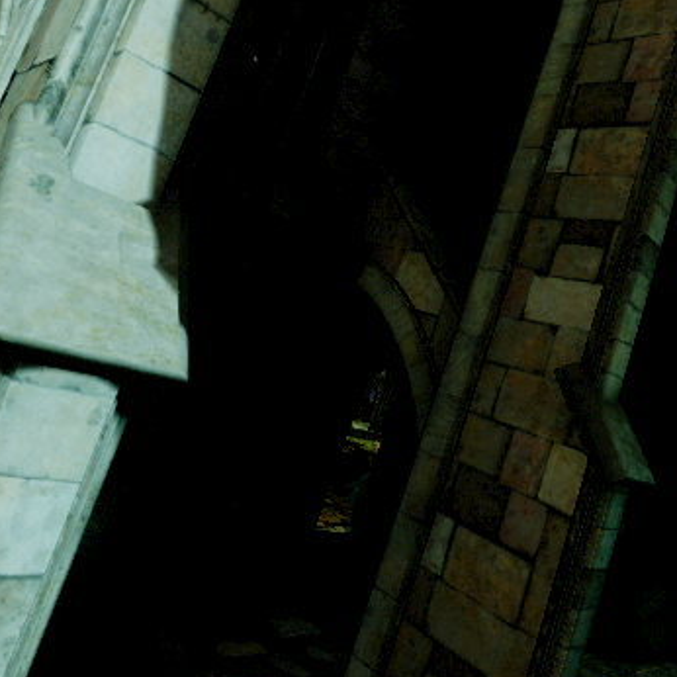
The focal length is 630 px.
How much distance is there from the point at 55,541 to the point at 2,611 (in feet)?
1.08

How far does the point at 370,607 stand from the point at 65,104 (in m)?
7.12

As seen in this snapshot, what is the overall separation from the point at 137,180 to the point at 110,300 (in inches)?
29.6

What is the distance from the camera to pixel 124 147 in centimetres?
337

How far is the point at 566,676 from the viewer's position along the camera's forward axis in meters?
6.66

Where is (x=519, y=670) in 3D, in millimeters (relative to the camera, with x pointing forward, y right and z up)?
(6777, 1974, -3470)

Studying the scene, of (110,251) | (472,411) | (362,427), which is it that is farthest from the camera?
(362,427)

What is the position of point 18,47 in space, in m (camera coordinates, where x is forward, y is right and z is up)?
(4.42, -2.11, 1.99)

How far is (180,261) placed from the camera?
11.5ft

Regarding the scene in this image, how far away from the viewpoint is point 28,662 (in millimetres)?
3442

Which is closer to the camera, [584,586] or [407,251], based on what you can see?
[584,586]

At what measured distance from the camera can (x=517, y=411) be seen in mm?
7521

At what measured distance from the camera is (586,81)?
7.90 metres

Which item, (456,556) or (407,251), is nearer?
(456,556)

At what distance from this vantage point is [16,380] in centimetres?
294

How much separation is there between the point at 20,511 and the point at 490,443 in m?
5.71

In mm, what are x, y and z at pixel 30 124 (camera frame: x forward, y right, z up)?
(3252, -1479, 1074)

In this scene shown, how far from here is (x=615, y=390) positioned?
7073 millimetres

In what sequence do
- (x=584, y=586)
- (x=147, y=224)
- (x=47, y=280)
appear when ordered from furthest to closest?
(x=584, y=586), (x=147, y=224), (x=47, y=280)

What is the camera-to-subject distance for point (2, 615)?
3.14 meters

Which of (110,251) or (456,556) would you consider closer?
(110,251)

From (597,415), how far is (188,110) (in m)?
5.24

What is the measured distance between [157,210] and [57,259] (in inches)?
28.0
